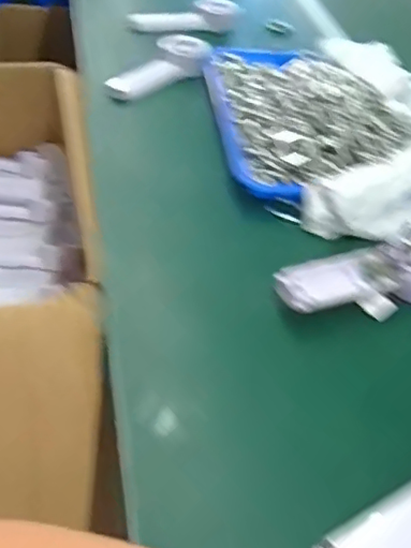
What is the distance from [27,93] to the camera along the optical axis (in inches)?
37.24

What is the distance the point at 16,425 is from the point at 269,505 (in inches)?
9.54

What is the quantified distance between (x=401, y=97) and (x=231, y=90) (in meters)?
0.217

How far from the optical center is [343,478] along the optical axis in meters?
0.556

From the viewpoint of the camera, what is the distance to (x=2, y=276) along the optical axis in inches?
29.64

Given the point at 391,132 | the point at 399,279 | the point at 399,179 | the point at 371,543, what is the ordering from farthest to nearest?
1. the point at 391,132
2. the point at 399,179
3. the point at 399,279
4. the point at 371,543

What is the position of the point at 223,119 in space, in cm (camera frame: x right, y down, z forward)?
(2.2, -18.7, 73.2)

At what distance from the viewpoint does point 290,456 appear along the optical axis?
0.571 m

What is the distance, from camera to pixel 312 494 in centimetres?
55.8

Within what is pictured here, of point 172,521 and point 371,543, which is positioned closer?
point 371,543

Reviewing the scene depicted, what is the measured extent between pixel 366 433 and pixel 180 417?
172 mm

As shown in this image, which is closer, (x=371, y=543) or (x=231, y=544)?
(x=371, y=543)

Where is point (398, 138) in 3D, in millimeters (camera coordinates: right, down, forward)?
(224, -158, 716)

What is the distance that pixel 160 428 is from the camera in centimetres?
57.3

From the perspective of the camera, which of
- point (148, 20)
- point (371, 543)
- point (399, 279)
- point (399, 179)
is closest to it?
point (371, 543)

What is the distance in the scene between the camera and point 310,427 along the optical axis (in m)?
0.574

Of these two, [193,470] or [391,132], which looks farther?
[391,132]

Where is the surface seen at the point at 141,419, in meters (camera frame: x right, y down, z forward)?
(-0.061, 0.139, 0.570)

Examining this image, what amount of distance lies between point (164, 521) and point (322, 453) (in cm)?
15.9

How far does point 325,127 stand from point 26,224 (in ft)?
1.371

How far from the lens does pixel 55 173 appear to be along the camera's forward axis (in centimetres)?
92.6

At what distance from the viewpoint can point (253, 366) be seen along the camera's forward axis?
584mm

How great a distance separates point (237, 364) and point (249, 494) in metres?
0.121
